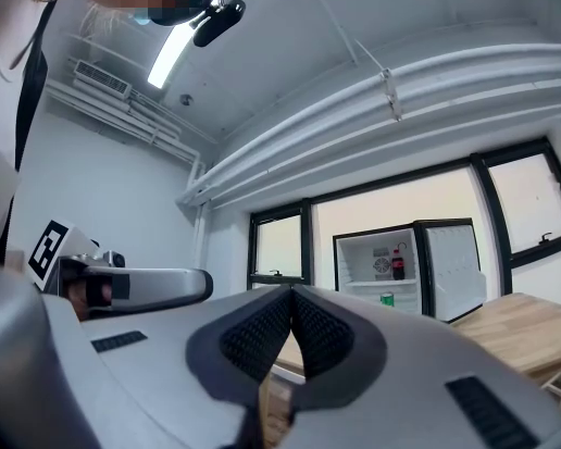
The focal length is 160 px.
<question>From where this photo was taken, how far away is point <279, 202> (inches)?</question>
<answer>About 75.4 in.</answer>
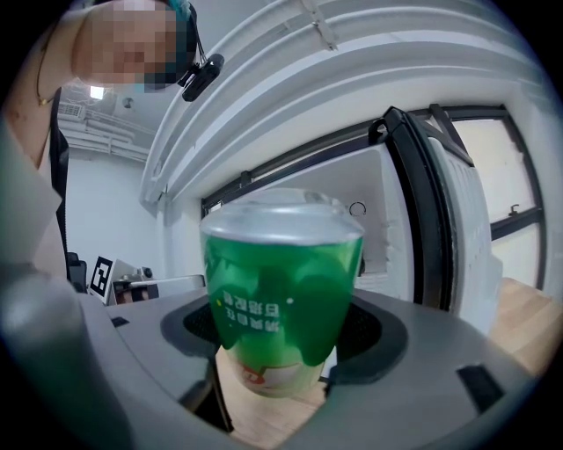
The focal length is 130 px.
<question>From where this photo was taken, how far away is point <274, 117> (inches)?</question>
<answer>About 29.8 in.</answer>
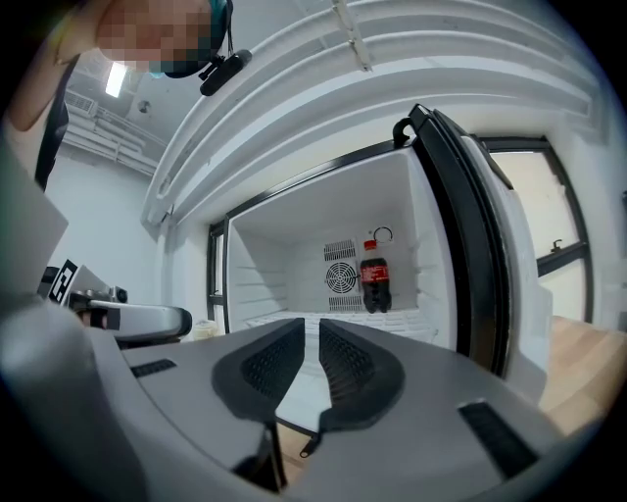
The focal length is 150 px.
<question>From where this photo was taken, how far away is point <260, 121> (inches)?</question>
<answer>About 28.9 in.</answer>
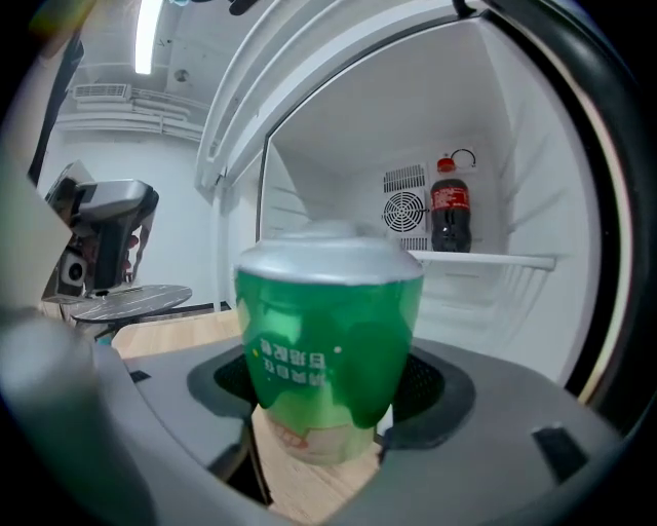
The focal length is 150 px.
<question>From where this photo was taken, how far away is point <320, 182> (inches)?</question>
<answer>About 13.8 in.</answer>
